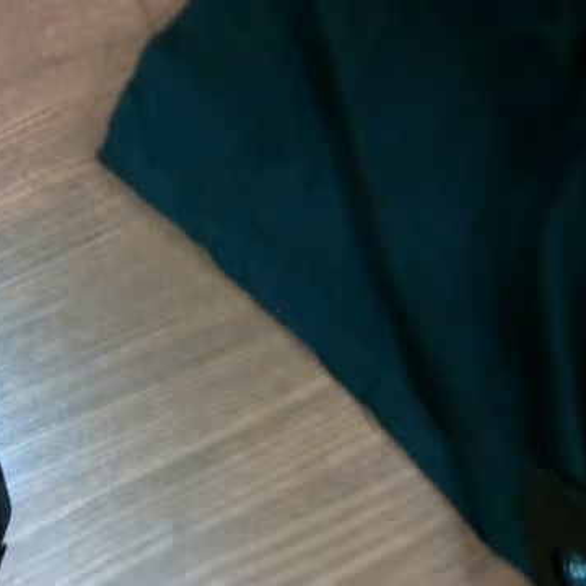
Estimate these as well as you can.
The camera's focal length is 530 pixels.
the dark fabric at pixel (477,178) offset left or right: Right: 8.7 cm.
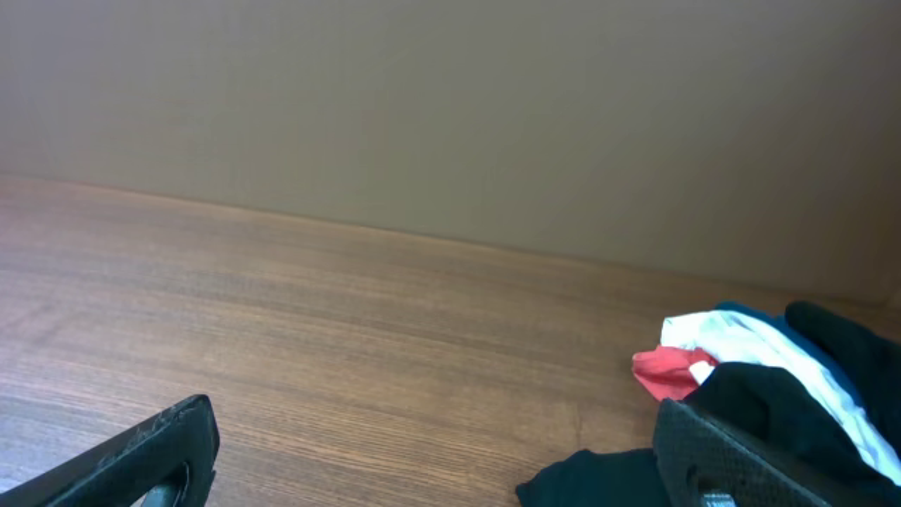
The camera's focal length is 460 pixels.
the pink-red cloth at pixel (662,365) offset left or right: Right: 18.6 cm.
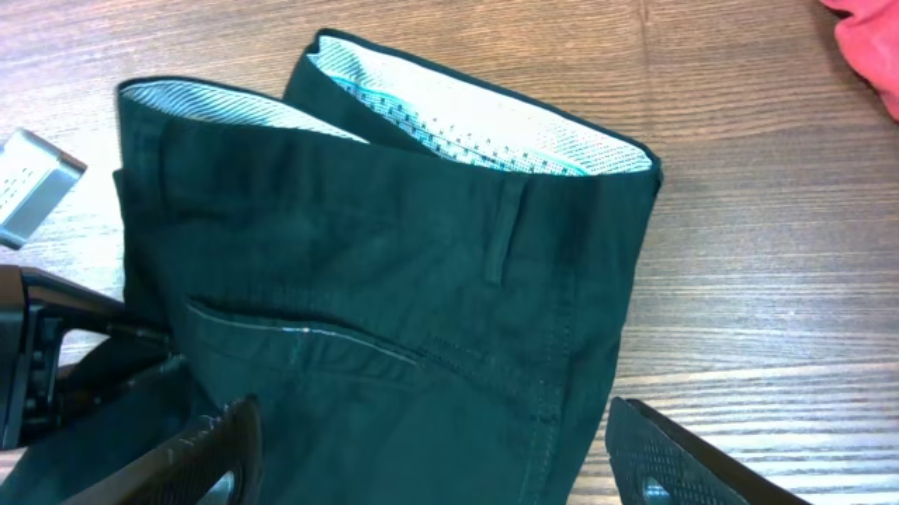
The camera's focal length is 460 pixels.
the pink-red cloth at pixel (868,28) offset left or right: Right: 20.9 cm.
